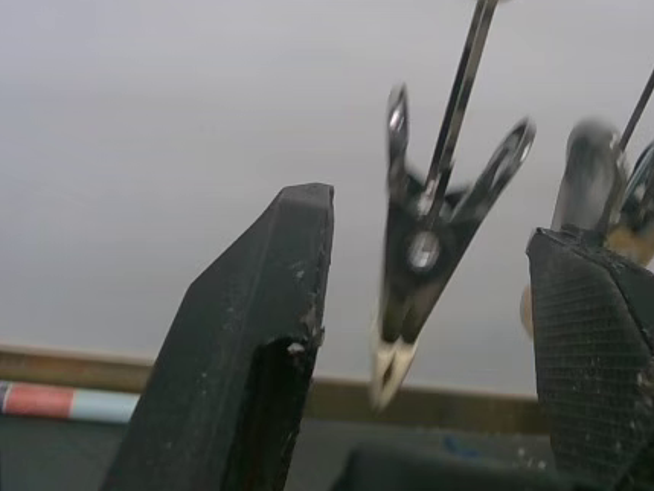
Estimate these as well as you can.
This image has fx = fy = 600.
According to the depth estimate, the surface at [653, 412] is 6.4 cm from the camera.
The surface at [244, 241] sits 8.2 cm from the camera.
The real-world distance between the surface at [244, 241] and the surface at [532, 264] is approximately 5.5 cm.
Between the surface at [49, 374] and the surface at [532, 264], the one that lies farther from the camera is the surface at [49, 374].
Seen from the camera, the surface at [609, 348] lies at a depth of 7.4 cm.
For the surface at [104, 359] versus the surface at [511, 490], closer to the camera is the surface at [511, 490].
